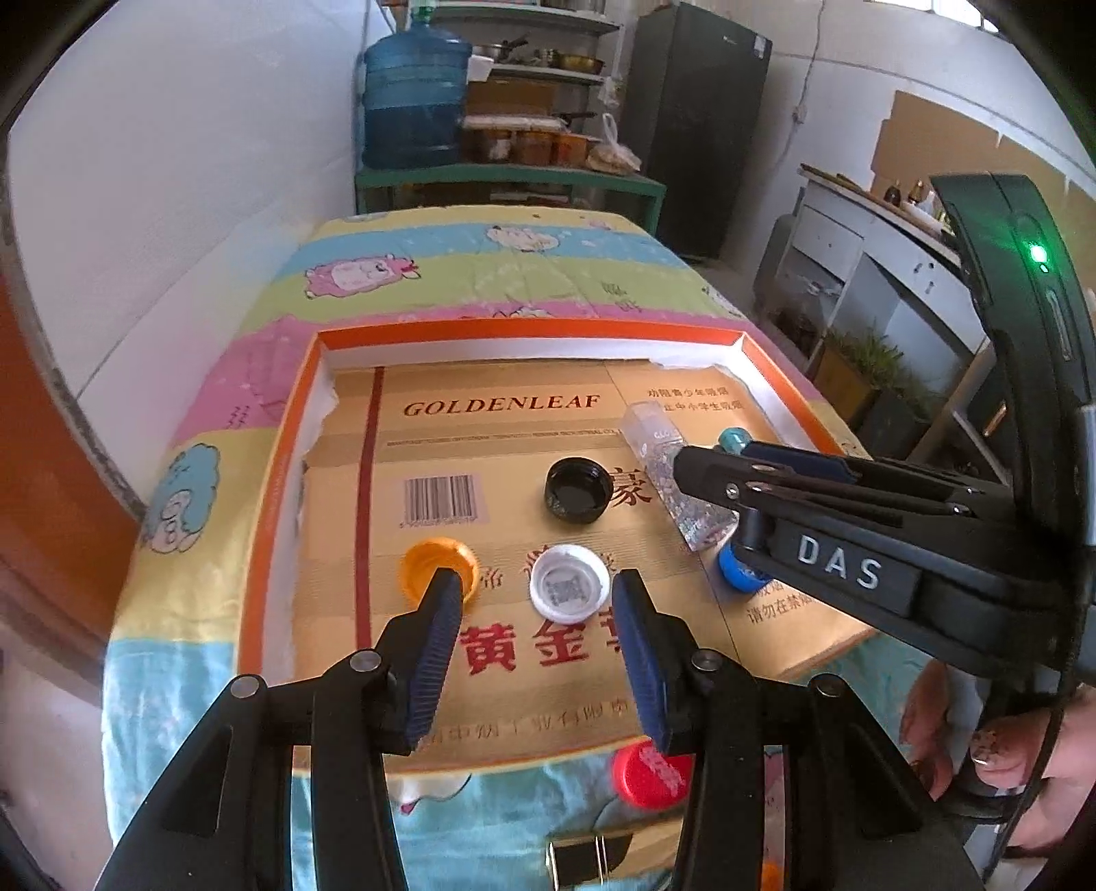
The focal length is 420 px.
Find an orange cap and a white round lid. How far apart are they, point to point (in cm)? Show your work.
Orange cap: pixel (428, 555), depth ≈ 15.8 cm
White round lid: pixel (568, 582), depth ≈ 15.9 cm
Difference in the image plane ≈ 5.5 cm
Depth difference = 15.9 − 15.8 = 0.1 cm
Distance = √(difference in the image plane² + depth difference²) = √(5.5² + 0.1²) = 5.5 cm
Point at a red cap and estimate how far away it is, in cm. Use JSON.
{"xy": [652, 780], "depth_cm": 11.0}
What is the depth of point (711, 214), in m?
1.867
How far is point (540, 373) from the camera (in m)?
0.264
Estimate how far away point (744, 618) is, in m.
0.167
